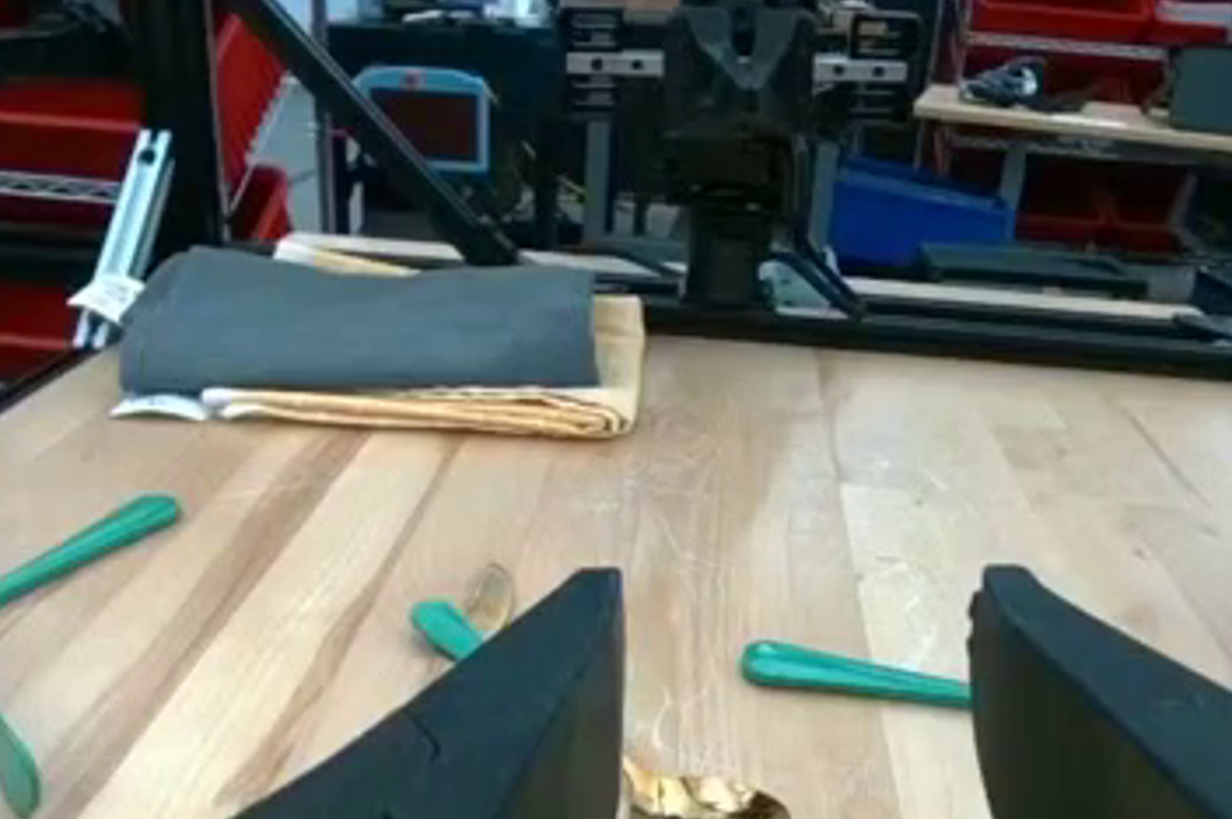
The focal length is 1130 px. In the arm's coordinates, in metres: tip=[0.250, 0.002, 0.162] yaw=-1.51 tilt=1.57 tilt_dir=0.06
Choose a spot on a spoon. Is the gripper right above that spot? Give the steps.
Spoon: at (698, 810)
Going straight down, the gripper lands: below the image
Offset right in the image: about 0.001 m
Offset up in the image: about 0.153 m
Image right, in the arm's axes = (cos(yaw), sin(yaw)) = (cos(-1.51), sin(-1.51)) = (0.061, -0.998)
Image up, in the arm's axes = (-sin(yaw), cos(yaw)) = (0.998, 0.061)
Move = offset right * image right + offset up * image up = 0.001 * (0.061, -0.998) + 0.153 * (0.998, 0.061) = (0.153, 0.008) m
New position = tip + move = (0.250, 0.002) + (0.153, 0.008) = (0.403, 0.010) m
Distance to move = sqrt(0.153^2 + 0.008^2) = 0.153 m
Lined up (within 0.02 m)? 0.153 >= 0.02, so no
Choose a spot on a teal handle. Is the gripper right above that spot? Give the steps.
Teal handle: at (775, 663)
Going straight down, the gripper lands: below the image
Offset right in the image: about 0.030 m
Offset up in the image: about 0.241 m
Image right, in the arm's axes = (cos(yaw), sin(yaw)) = (cos(-1.51), sin(-1.51)) = (0.061, -0.998)
Image up, in the arm's axes = (-sin(yaw), cos(yaw)) = (0.998, 0.061)
Move = offset right * image right + offset up * image up = 0.030 * (0.061, -0.998) + 0.241 * (0.998, 0.061) = (0.242, -0.015) m
New position = tip + move = (0.250, 0.002) + (0.242, -0.015) = (0.492, -0.013) m
Distance to move = sqrt(0.242^2 + (-0.015)^2) = 0.242 m
Lined up (within 0.02 m)? 0.242 >= 0.02, so no
